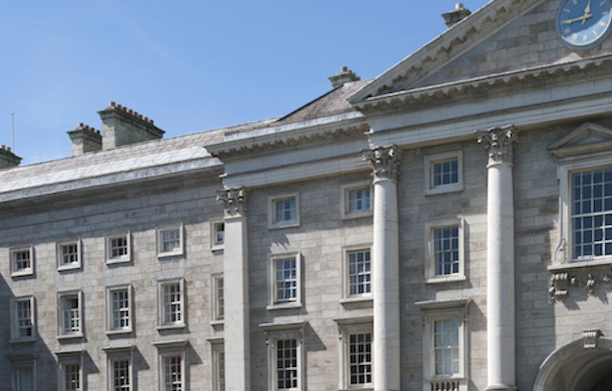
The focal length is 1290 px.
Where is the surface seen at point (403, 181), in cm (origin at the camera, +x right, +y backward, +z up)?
(344, -4553, 51)

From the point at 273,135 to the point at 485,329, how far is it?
11054 millimetres

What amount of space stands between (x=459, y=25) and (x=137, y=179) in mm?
16405

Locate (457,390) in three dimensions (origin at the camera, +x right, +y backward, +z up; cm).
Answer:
(515, -4358, -663)

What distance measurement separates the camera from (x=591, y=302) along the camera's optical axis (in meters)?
41.4

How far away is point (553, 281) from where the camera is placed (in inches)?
1652

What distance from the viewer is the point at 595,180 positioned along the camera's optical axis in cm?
4202

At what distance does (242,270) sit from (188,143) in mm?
10670

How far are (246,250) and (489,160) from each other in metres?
10.6

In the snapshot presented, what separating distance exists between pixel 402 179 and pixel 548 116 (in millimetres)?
5924

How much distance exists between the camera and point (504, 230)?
140 feet

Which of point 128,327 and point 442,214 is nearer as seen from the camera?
point 442,214

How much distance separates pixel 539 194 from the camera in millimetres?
42711

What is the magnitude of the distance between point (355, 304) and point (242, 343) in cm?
482

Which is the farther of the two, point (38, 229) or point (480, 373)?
point (38, 229)

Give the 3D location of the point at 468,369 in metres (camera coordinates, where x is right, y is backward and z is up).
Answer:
(5.48, -43.36, -5.88)

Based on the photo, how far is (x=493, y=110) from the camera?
43.6 m

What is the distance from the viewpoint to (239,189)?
162ft

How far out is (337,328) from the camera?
46.8 metres

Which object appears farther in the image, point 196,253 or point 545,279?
point 196,253

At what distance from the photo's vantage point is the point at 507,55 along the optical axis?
4362cm
